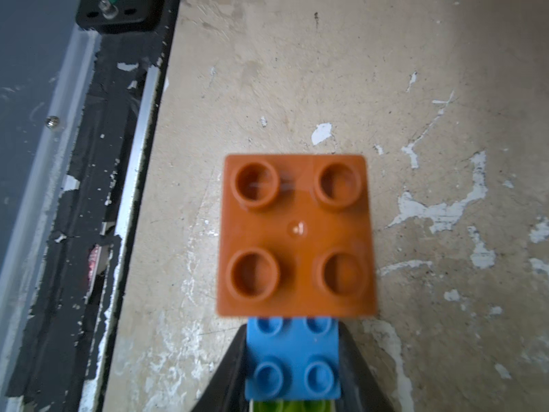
(1) Is the blue brick at (291, 363) located more distant from the camera compared to the point at (28, 304)? Write 1 for yes and 0 for no.
Solution: 0
(2) Is the point at (405, 301) located more distant from the camera compared to the orange-brown brick at (298, 235)? Write 1 for yes and 0 for no.
Solution: 1
(3) Is the point at (154, 333) located more distant from the camera compared to the point at (487, 258)? Write 1 for yes and 0 for no.
Solution: 1
(4) Is the point at (69, 205) located more distant from the camera compared to the point at (410, 213)? Write 1 for yes and 0 for no.
Solution: 1
(5) Q: distance between the orange-brown brick at (298, 235) and the blue brick at (291, 363), in inches? Leave out the unit.
Solution: 1.6
(6) Could you check if the point at (546, 127) is closer to the camera than 2.2 in? Write 1 for yes and 0 for no.
Solution: 0
(7) Measure how far the point at (28, 304) and the point at (410, 213) are from each other. (in inches) Leave out the unit.
Solution: 10.1
